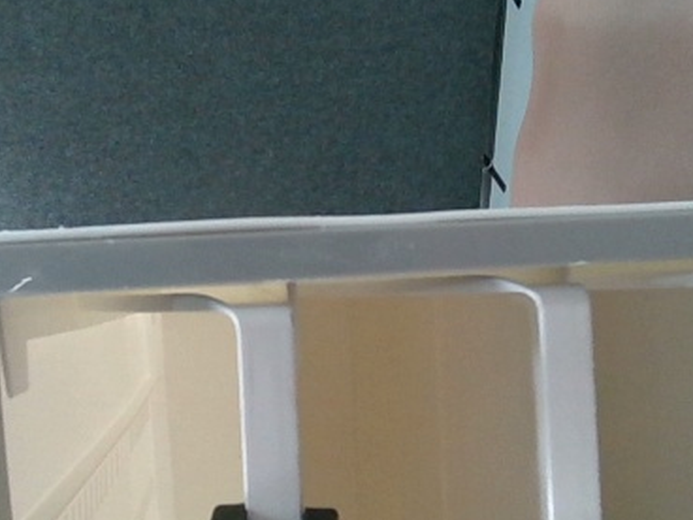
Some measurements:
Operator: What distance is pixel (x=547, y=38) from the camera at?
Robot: 55.6 centimetres.
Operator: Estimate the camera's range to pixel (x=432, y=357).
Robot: 25.5 centimetres.
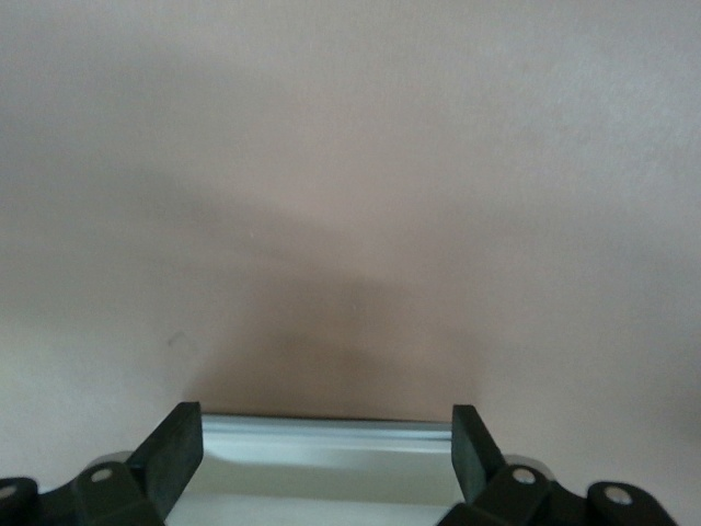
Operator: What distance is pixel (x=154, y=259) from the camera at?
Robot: 33.1 centimetres.
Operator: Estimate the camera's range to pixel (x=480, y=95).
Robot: 27.4 centimetres.
